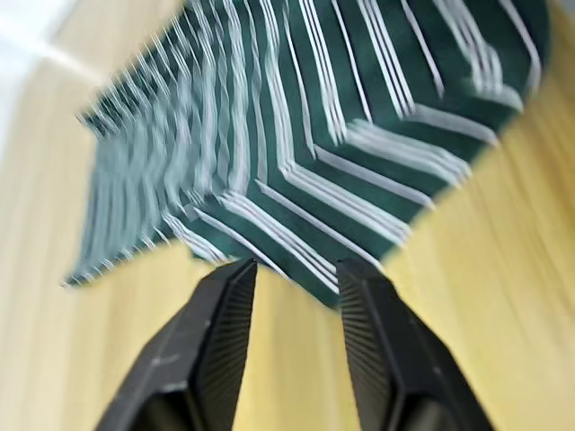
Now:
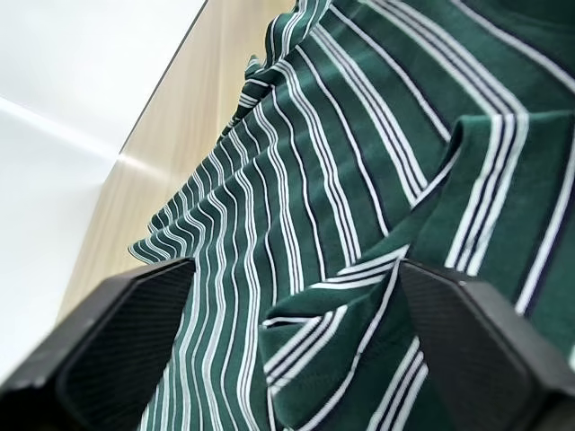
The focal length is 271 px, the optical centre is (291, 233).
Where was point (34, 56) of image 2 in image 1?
out of view
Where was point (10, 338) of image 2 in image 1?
out of view
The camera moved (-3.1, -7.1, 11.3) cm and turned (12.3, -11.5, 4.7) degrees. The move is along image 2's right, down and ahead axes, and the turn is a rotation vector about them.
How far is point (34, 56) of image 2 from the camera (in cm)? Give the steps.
In image 1: out of view, so can't triangulate
Depth by eye ≈ 64.7 cm
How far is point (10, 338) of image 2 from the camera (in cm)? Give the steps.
In image 1: out of view, so can't triangulate
Depth by eye ≈ 55.9 cm
